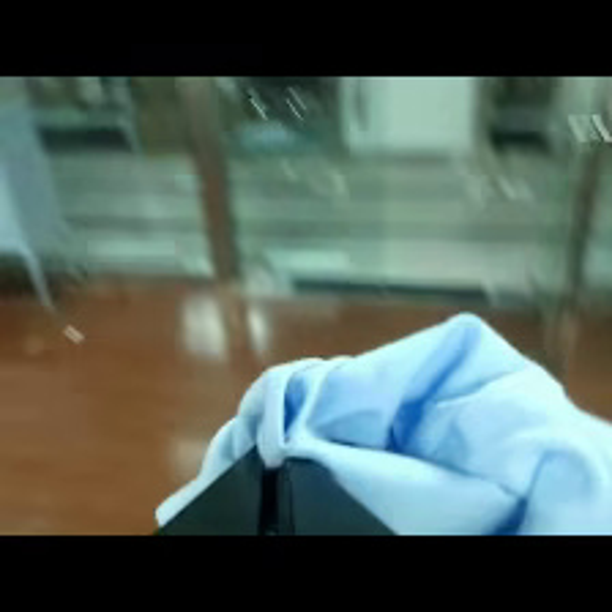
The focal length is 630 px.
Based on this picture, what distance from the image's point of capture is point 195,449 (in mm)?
1074
